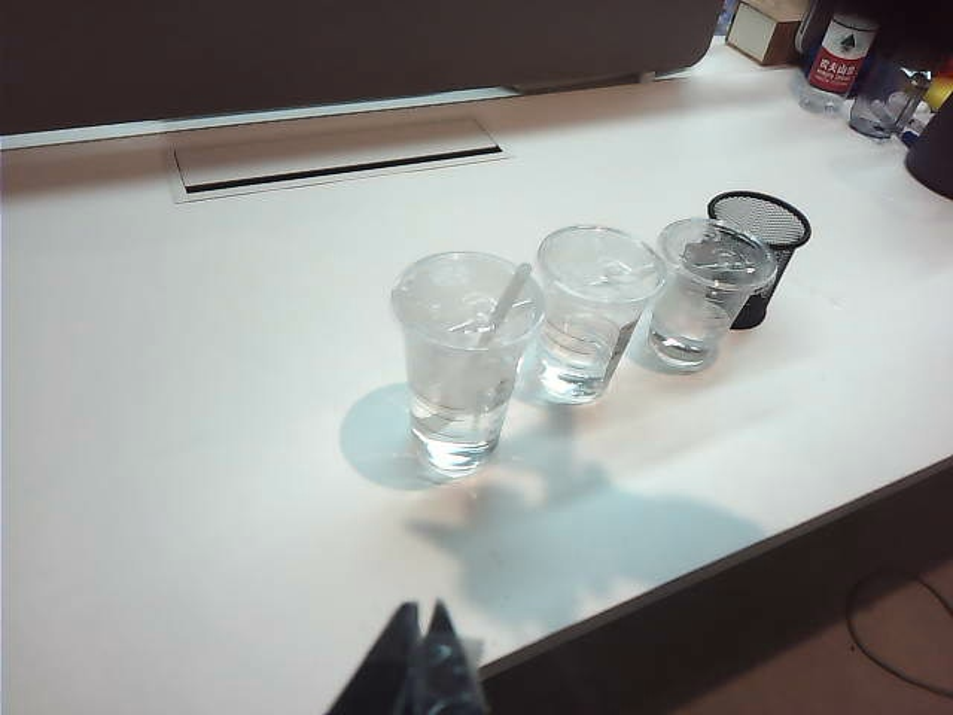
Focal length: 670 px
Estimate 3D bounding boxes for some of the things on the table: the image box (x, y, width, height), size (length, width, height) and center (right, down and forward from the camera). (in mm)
1. clear plastic cup: [392, 252, 152, 225]; [89, 74, 152]; [-11, 16, 465] mm

